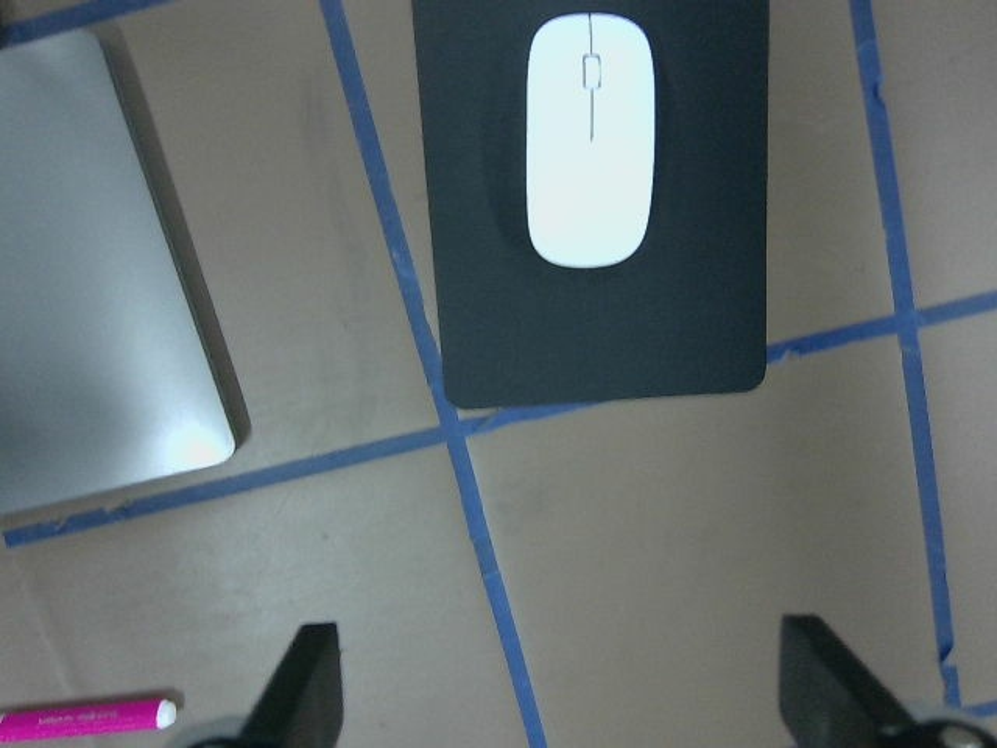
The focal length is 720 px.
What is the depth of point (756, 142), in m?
0.350
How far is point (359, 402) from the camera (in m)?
0.376
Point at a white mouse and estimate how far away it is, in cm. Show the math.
Location: (589, 77)
Edges: (527, 140), (653, 140)
Size in pixels = 653 − 527 = 126 px
True size ≈ 5.8 cm
Depth = focal length × true size ÷ size in pixels = 720 × 5.8 ÷ 126 = 33.1 cm
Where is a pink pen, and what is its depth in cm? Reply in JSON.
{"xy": [158, 712], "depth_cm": 40.4}
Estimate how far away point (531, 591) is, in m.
0.400
